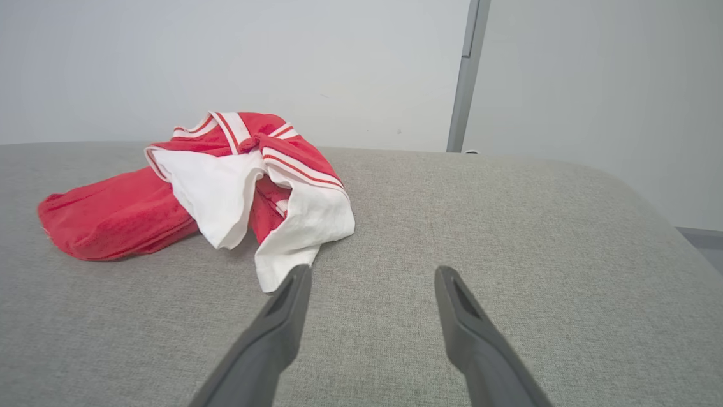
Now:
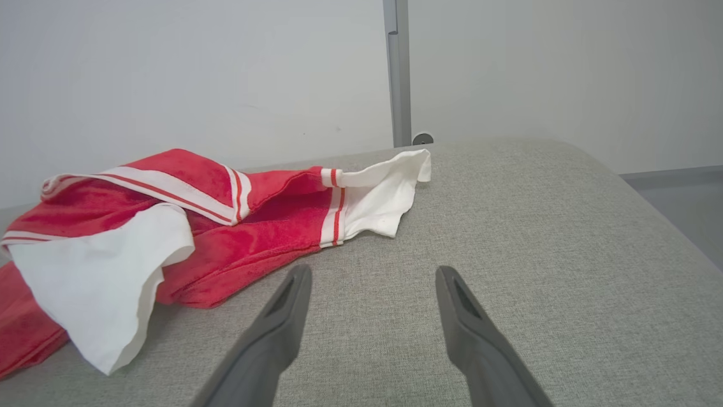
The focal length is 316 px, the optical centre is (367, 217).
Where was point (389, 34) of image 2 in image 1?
[462, 56]
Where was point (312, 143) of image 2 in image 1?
[370, 139]
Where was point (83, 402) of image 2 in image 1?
[192, 284]
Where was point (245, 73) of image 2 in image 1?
[329, 65]
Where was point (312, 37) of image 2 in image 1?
[396, 45]
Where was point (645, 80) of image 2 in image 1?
[686, 142]
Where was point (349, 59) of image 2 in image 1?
[423, 71]
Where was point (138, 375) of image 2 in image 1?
[242, 272]
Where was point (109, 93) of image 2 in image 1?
[208, 60]
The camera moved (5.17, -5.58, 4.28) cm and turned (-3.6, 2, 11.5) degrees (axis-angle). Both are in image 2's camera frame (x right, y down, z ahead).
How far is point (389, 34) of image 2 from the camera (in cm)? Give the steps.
Match in image 1: (462, 56)
Lens distortion: small
Corrected for the turn = (462, 56) rotated by (3.6, -2, -11.5) degrees = (417, 16)
Parallax in x = 417 - 389 = 28 px
Pixels from centre = 417 - 367 = 50 px
Depth = (focal length * move right - pixels from centre * move ahead) / parallax = (316 * 5.17 - 50 * 4.28) / 28 = (1633.72 - 214) / 28 = 1419.72 / 28 = 50.7 cm
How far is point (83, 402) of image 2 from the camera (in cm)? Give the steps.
Match in image 1: (192, 284)
Lens distortion: too large to triangulate
Depth ~ 19.0 cm
